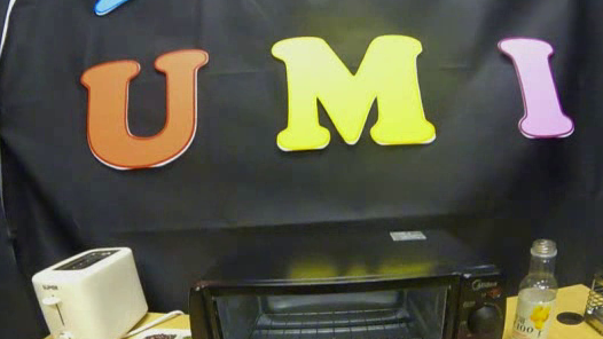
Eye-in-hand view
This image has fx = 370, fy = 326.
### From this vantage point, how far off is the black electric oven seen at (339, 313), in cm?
53.9

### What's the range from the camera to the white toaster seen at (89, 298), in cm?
48.4

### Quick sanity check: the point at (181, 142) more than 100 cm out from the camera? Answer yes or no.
no

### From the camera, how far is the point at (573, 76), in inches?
30.1

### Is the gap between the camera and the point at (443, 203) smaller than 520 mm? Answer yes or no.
no

